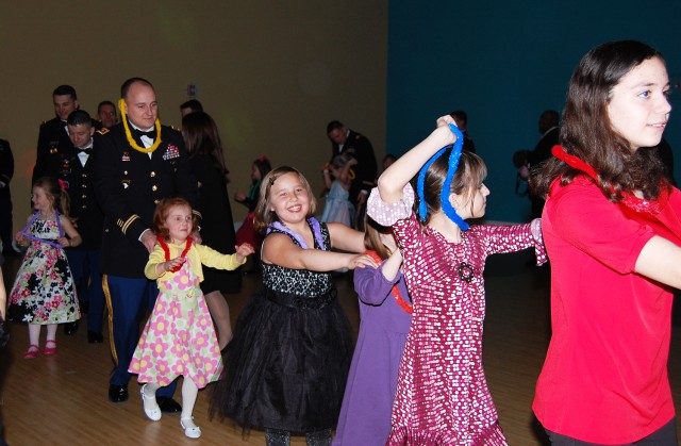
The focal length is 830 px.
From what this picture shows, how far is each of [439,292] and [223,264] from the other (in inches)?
75.1

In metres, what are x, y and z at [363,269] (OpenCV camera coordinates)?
(0.08, 0.16, 2.77)

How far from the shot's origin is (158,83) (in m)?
11.7

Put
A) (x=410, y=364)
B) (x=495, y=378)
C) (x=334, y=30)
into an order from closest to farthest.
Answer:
(x=410, y=364)
(x=495, y=378)
(x=334, y=30)

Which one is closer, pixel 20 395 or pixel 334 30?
pixel 20 395

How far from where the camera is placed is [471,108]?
44.0 ft

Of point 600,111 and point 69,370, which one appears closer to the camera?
point 600,111

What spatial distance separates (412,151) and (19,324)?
5.24 meters

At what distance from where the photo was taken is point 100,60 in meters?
11.1

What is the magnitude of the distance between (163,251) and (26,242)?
79.4 inches

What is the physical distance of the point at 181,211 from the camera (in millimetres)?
4215

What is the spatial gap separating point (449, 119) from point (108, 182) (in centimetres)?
262

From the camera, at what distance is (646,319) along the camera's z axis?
183cm

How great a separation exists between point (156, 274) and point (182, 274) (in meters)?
0.21

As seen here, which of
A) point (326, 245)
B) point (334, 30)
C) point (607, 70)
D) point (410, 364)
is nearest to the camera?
point (607, 70)

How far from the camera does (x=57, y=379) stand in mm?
5086

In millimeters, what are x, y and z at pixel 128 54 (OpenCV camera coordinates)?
(-2930, -2320, 11398)

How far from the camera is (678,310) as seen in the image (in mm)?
7484

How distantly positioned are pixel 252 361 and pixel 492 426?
1265mm

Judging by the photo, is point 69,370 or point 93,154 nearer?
point 93,154

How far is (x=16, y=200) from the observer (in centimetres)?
1058

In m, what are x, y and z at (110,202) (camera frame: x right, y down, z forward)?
(-1.21, -0.11, 4.35)

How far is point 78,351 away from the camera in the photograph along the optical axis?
576cm
